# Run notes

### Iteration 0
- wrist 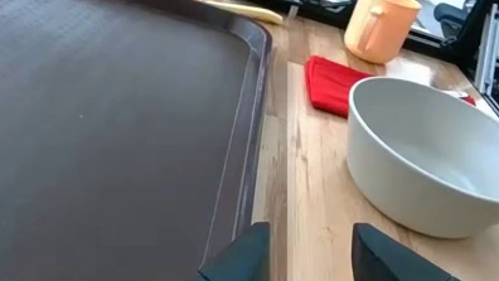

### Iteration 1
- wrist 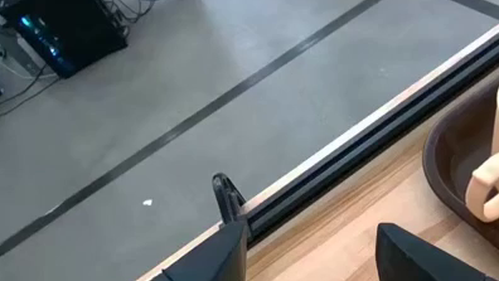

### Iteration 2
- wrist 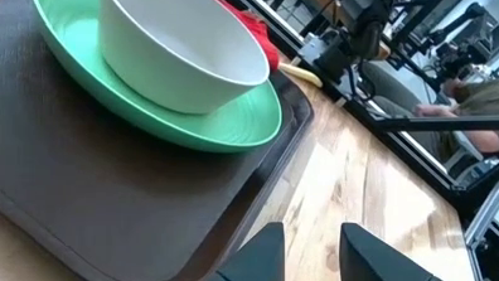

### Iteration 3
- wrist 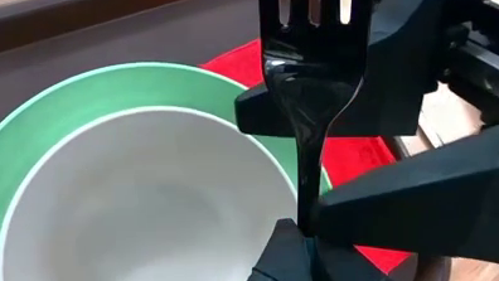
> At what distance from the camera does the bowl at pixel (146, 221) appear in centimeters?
29.5cm
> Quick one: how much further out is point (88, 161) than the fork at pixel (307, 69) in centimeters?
14.8cm
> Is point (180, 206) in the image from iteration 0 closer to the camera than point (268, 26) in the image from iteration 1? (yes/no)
yes
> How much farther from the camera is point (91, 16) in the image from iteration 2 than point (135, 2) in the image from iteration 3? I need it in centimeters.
6.8cm
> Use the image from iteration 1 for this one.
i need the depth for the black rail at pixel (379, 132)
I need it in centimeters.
37.0cm
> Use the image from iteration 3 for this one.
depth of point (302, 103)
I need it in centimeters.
10.2cm
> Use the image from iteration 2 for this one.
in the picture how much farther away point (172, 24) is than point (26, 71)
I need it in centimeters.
13.3cm
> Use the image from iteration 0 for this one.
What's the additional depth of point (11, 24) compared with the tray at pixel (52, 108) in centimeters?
9.5cm
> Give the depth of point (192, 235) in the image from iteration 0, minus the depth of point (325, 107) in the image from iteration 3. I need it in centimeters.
15.0cm
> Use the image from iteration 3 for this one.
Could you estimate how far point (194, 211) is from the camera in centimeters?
30.4cm
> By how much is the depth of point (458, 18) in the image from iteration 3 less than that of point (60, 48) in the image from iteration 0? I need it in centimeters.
26.2cm
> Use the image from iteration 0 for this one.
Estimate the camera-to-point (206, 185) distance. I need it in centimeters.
29.2cm
